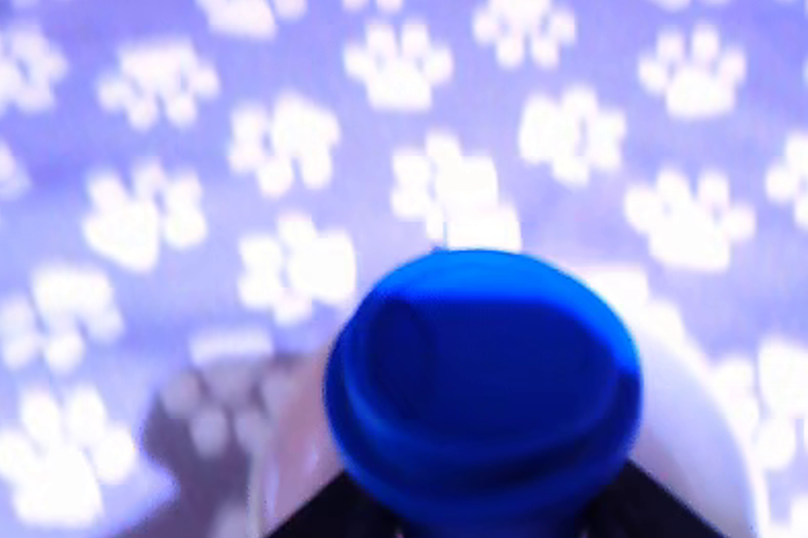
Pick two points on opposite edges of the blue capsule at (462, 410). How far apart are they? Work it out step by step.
True size ≈ 3.0 cm
Opposite edges: (337, 341), (601, 487)
Size in pixels = √((601 - 337)² + (487 - 341)²) = 302 px
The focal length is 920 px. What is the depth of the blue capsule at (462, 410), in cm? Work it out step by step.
Distance from the camera = focal length · true size / size in pixels = 920 · 3.0 / 302 = 9.1 cm
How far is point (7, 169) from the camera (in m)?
0.263
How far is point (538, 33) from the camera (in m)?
0.290
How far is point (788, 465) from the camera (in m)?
0.227
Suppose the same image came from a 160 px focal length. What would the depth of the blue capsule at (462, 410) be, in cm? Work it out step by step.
Distance from the camera = focal length · true size / size in pixels = 160 · 3.0 / 302 = 1.6 cm
